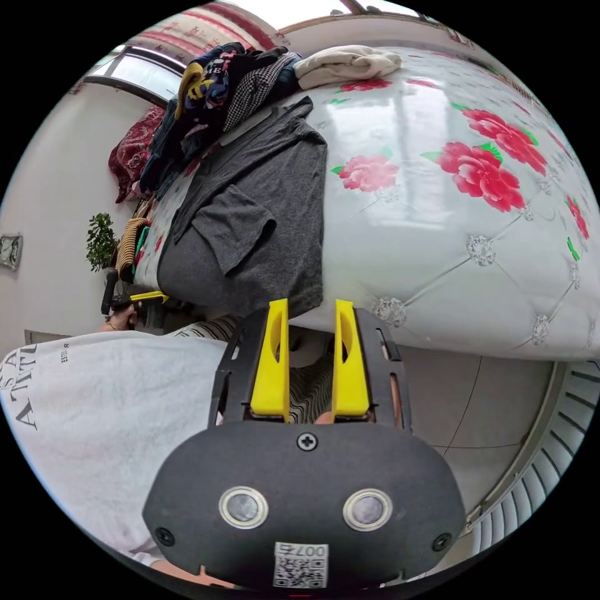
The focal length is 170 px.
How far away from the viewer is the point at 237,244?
0.949ft

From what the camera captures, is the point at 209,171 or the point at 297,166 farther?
the point at 209,171

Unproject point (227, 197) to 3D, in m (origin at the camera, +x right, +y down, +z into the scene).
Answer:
(-0.176, -0.255, 0.350)

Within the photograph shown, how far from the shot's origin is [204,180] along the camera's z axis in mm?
437

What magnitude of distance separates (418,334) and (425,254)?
9.1cm

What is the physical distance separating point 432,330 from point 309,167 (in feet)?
1.032

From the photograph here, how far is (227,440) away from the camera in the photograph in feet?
0.141

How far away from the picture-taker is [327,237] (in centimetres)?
21.9

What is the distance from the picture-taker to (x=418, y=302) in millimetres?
164

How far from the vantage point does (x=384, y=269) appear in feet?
0.596

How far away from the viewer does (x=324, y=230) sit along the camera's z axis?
0.733 feet

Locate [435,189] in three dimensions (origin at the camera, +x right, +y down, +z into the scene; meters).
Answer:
(0.176, -0.150, 0.158)

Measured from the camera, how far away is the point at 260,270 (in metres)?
0.259

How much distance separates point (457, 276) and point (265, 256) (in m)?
0.252

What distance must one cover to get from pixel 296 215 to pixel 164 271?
19.98 inches

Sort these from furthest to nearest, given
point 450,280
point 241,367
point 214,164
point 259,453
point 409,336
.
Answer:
1. point 214,164
2. point 409,336
3. point 450,280
4. point 241,367
5. point 259,453

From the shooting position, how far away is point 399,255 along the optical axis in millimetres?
174

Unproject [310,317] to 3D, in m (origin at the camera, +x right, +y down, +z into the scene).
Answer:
(0.013, 0.017, 0.239)

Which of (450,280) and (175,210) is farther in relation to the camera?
(175,210)

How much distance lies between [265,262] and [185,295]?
1.030ft

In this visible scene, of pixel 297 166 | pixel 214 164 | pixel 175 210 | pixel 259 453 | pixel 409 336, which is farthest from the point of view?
pixel 175 210

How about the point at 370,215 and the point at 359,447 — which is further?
the point at 370,215

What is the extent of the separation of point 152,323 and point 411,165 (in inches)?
80.39
